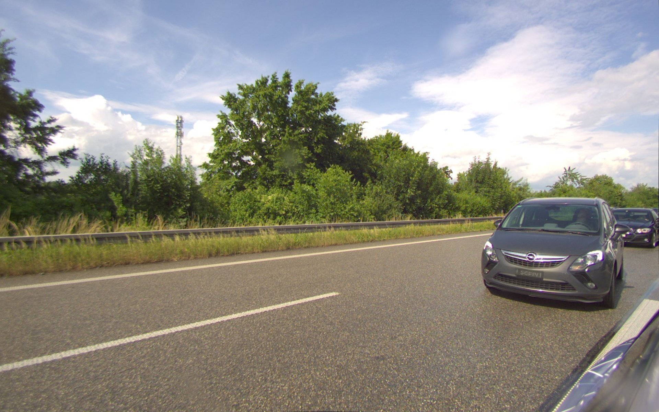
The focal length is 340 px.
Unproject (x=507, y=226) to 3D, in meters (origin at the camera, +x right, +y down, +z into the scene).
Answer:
(3.45, 0.43, 6.43)

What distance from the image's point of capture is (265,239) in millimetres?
11034

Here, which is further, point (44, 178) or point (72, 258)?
point (44, 178)

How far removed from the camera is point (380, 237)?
574 inches

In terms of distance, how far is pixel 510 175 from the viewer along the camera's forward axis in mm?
37173

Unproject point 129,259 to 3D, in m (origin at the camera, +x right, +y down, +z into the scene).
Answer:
(-4.82, 1.36, 8.42)

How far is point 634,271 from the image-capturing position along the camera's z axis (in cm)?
768

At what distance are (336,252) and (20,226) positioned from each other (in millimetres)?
9083

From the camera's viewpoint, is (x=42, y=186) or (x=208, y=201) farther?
(x=42, y=186)

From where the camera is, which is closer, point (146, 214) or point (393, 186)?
point (146, 214)

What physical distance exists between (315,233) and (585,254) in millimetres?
8974

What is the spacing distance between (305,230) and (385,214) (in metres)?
8.76

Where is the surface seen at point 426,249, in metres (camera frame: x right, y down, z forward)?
(3.38, 1.52, 11.34)

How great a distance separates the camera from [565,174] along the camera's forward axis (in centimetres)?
6590

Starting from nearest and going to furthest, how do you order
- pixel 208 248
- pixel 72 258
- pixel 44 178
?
pixel 72 258 → pixel 208 248 → pixel 44 178

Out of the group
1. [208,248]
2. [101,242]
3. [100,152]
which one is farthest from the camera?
[100,152]

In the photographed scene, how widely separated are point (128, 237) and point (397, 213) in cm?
1570

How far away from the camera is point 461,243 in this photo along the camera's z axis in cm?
1316

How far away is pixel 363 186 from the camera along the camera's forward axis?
24.7 meters

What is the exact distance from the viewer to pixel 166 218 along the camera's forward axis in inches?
486

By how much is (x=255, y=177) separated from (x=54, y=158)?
11267 millimetres

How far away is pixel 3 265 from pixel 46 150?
614 inches

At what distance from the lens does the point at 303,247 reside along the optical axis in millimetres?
11750
